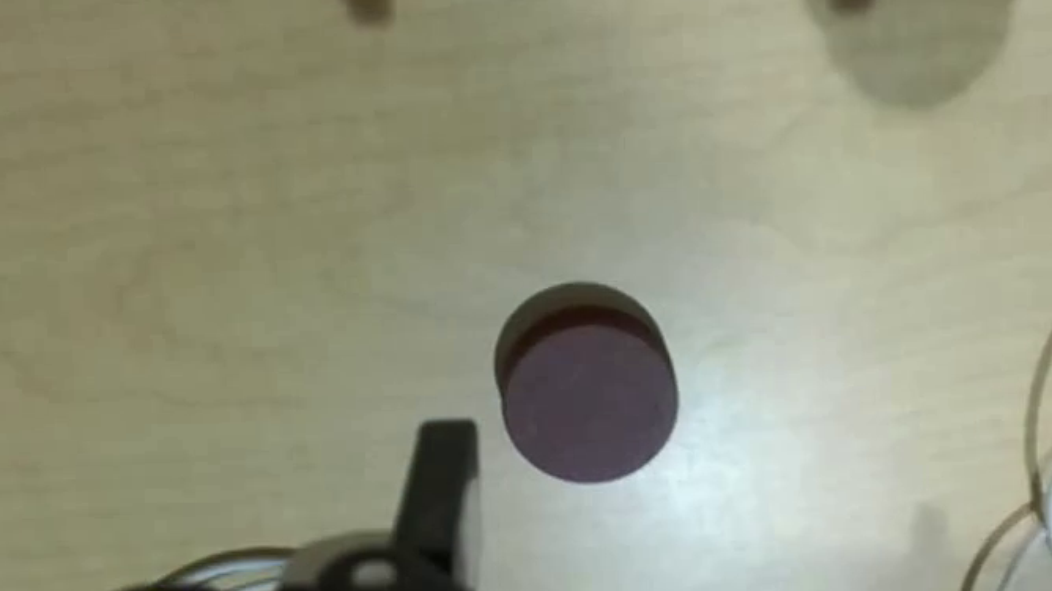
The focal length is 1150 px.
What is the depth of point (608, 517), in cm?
28.4
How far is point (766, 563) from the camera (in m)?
0.290
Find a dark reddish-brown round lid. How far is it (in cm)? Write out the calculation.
Pixel: (583, 361)
Opposite edges: (503, 397), (671, 369)
Apparent span = sqrt((671 - 503)**2 + (397 - 369)**2) = 170 px
Physical span ~ 3.5 cm
Distance = focal length * physical span / apparent span = 1150 * 3.5 / 170 = 23.7 cm
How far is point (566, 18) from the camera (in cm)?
24.0
